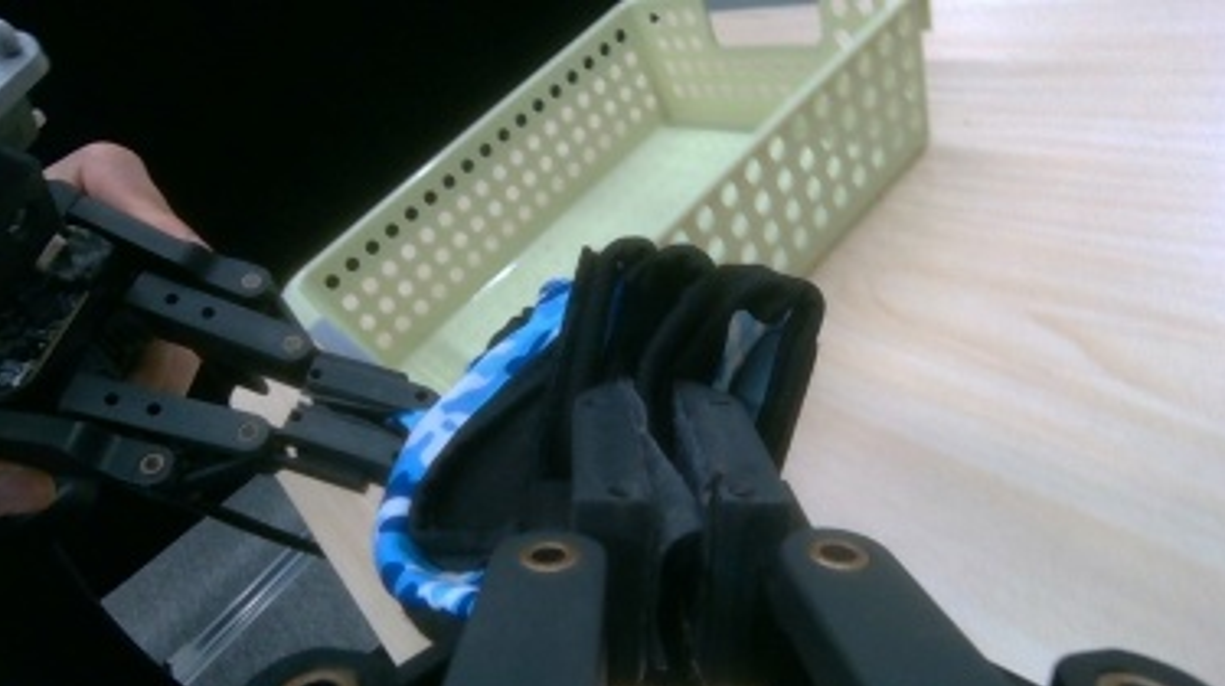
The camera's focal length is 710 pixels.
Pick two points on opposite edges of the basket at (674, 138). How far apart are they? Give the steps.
Real size ≈ 32.8 cm
Edges: (303, 268), (923, 72)
Size in pixels = sqrt((923 - 303)^2 + (268 - 72)^2) = 650 px
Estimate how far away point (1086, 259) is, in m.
0.273
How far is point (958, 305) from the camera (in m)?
0.285
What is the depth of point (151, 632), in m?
1.448
